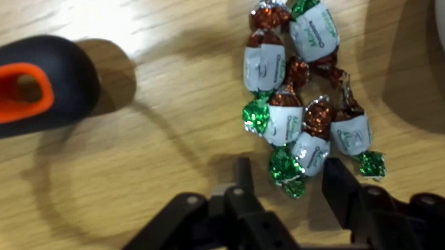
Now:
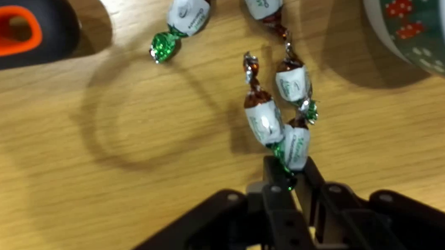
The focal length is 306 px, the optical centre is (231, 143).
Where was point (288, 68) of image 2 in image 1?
[348, 116]
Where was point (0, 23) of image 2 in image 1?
[5, 82]
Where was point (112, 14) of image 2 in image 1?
[136, 65]
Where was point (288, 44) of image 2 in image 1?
[347, 88]
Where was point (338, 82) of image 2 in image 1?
[403, 128]
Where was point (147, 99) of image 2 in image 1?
[176, 160]
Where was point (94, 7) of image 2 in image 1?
[116, 58]
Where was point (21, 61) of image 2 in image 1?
[29, 127]
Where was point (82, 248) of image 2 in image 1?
out of view
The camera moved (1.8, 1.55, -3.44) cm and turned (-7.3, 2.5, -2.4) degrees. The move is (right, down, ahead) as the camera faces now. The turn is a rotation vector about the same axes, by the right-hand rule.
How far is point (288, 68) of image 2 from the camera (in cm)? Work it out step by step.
In image 1: (348, 116)
Lens distortion: small
With the camera's turn undone = (348, 116) rotated by (7.3, -2.5, 2.4) degrees = (337, 82)
Disparity in x = 337 - 288 = 49 px
Pixels from centre = 337 - 231 = 106 px
Depth = (focal length × move right - pixels from centre × move ahead) / disparity = (306 × 1.8 - 106 × (-3.44)) / 49 = (550.8 - (-364.64)) / 49 = 915.44 / 49 = 18.7 cm
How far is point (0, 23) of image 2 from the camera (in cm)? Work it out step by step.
In image 1: (5, 82)
Lens distortion: small
With the camera's turn undone = (5, 82) rotated by (7.3, -2.5, 2.4) degrees = (-22, 27)
Disparity in x = -22 - 0 = -22 px
Pixels from centre = -22 - 231 = -253 px
Depth = (focal length × move right - pixels from centre × move ahead) / disparity = (306 × 1.8 - (-253) × (-3.44)) / (-22) = (550.8 - 870.32) / (-22) = -319.52 / (-22) = 14.5 cm
